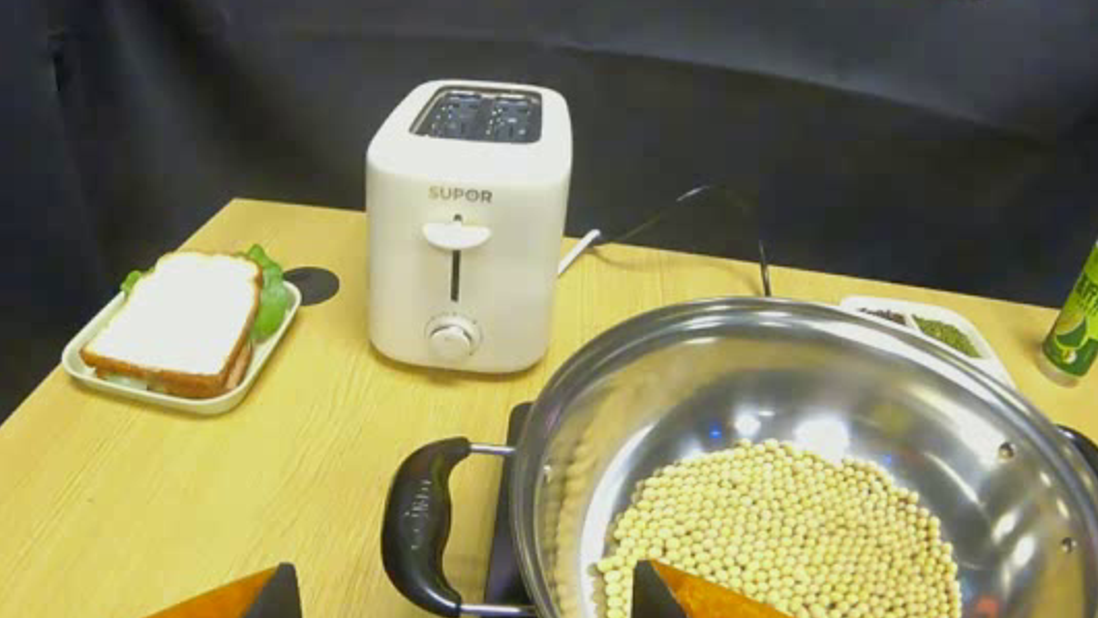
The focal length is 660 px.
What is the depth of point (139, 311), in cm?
44.8
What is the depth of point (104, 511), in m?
0.333
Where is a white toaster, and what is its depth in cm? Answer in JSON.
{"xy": [470, 141], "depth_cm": 40.0}
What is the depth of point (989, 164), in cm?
61.1
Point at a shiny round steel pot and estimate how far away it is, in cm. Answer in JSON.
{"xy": [774, 368], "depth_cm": 33.8}
